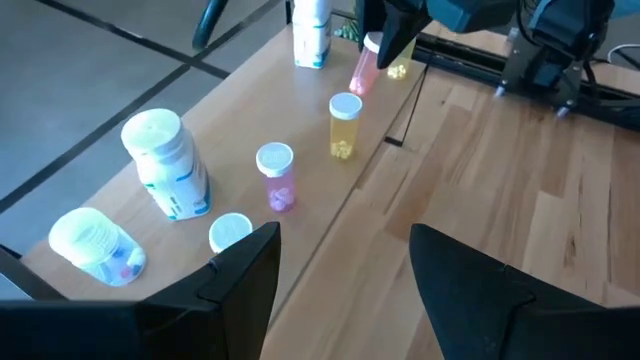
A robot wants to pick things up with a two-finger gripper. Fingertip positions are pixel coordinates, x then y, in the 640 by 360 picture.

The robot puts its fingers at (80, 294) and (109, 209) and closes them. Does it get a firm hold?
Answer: Yes

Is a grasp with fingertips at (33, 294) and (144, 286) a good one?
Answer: No

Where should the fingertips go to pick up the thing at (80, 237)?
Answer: [[66, 282], [133, 218]]

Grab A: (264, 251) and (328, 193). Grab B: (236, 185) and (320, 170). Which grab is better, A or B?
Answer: B

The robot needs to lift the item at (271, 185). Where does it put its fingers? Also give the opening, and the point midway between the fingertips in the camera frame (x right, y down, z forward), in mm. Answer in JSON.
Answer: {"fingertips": [[249, 185], [309, 176]], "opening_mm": 48, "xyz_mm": [-34, -1, 257]}

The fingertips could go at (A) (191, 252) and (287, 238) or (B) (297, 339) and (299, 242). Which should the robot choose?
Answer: A

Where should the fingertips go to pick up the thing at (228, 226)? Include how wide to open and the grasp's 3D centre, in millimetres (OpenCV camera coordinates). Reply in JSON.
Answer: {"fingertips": [[198, 261], [278, 235]], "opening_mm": 55, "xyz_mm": [-57, 45, 222]}

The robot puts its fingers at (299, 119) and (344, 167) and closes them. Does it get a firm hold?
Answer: No

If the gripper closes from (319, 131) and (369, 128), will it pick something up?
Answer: Yes

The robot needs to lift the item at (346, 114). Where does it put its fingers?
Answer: [[317, 127], [371, 131]]

